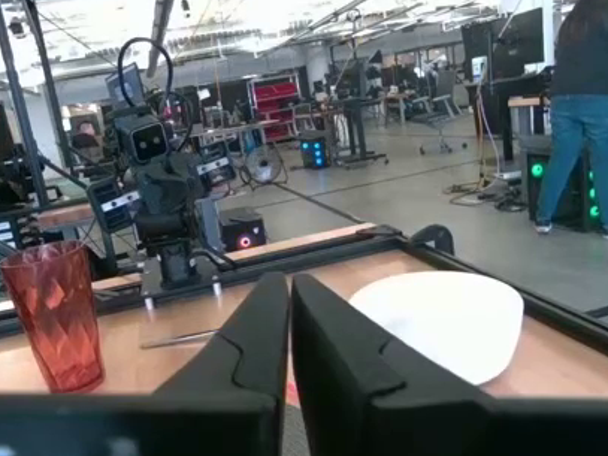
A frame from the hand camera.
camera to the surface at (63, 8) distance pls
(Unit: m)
It's roughly 3.55 m from the lens.
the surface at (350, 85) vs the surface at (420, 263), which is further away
The more distant is the surface at (350, 85).
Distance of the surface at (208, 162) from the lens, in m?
0.64 m, roughly.
